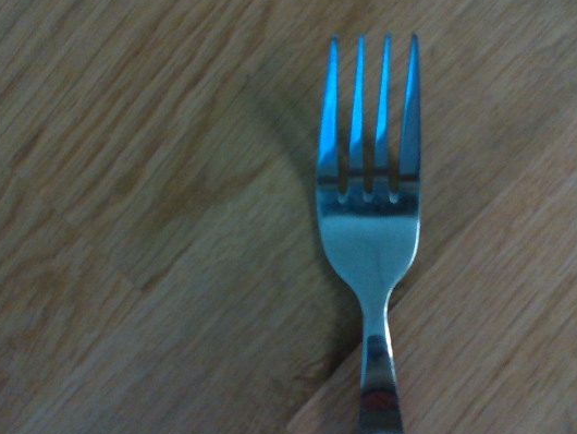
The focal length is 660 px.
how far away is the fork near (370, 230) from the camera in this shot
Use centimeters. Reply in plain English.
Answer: Relative to the camera, the fork near (370, 230) sits at a depth of 17.0 centimetres.
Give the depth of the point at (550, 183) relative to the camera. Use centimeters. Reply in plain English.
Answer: The image puts the point at (550, 183) at a depth of 17.6 centimetres.
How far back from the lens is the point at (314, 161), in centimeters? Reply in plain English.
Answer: Looking through the camera, the point at (314, 161) is about 17.6 centimetres away.
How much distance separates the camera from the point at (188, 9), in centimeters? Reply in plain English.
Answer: From the lens, the point at (188, 9) is about 17.9 centimetres away.
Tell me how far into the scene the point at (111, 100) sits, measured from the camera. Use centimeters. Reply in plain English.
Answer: From the look of it, the point at (111, 100) is 17.7 centimetres from the camera.
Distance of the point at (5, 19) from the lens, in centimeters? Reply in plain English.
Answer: From the look of it, the point at (5, 19) is 17.9 centimetres from the camera.
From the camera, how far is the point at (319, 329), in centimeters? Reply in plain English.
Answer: The range from the camera to the point at (319, 329) is 17.3 centimetres.
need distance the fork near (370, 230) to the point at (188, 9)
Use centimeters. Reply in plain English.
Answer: The distance separating the fork near (370, 230) and the point at (188, 9) is roughly 7.7 centimetres.
